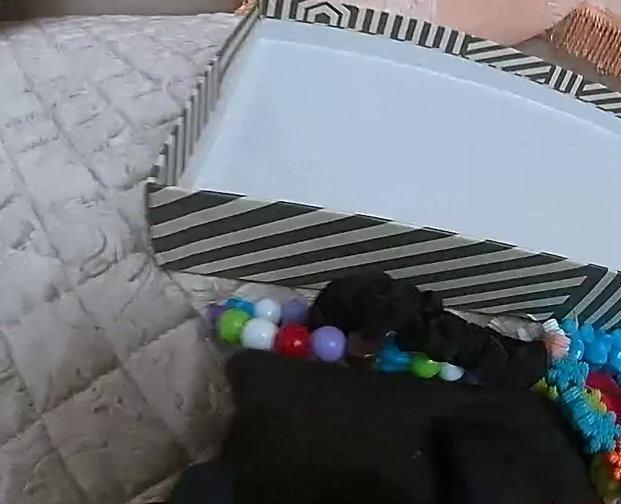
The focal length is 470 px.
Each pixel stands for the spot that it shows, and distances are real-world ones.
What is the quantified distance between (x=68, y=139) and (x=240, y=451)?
189 mm

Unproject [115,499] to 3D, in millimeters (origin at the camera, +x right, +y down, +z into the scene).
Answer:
(-51, 60, 100)

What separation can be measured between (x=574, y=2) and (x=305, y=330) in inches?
15.74

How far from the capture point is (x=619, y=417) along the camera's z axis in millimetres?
120

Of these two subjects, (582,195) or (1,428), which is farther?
(582,195)

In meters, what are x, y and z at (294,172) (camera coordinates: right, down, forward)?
(-0.007, -0.034, 0.201)

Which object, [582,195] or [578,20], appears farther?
[578,20]

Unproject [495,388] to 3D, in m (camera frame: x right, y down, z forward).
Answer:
(0.048, 0.035, 0.113)

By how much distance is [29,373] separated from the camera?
122 mm

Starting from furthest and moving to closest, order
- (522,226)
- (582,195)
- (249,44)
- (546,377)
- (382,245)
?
1. (249,44)
2. (582,195)
3. (522,226)
4. (382,245)
5. (546,377)

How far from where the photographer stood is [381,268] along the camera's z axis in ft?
0.47

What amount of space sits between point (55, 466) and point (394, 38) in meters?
0.32

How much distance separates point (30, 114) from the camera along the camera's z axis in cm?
22.6

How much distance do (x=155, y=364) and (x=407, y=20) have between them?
0.28 metres

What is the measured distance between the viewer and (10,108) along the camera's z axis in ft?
0.76

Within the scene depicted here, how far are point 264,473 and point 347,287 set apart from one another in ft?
0.17

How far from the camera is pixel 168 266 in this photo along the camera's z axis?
0.15m

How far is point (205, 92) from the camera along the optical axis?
0.19m

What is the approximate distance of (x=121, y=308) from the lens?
14.4cm

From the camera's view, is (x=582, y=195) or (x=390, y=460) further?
(x=582, y=195)

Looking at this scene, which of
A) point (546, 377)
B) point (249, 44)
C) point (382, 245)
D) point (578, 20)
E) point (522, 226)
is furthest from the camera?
point (578, 20)

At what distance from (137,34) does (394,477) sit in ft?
1.15

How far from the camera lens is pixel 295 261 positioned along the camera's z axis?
146 millimetres
